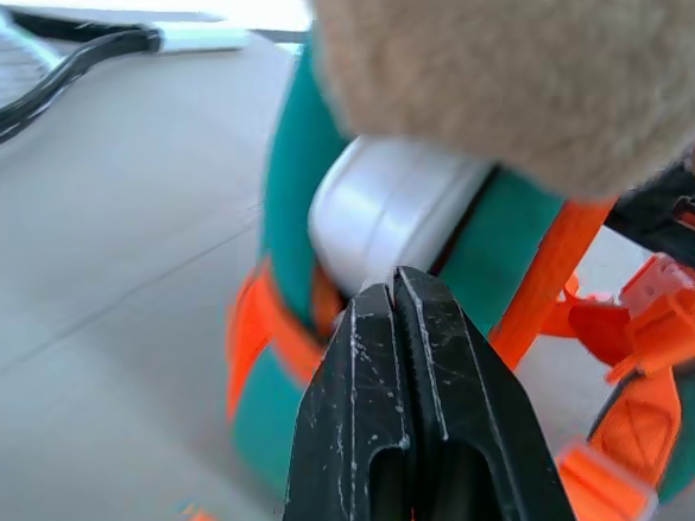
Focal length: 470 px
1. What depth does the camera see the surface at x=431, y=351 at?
6.6cm
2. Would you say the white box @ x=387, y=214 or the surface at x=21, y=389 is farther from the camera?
The surface at x=21, y=389
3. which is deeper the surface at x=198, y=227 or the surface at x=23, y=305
The surface at x=198, y=227
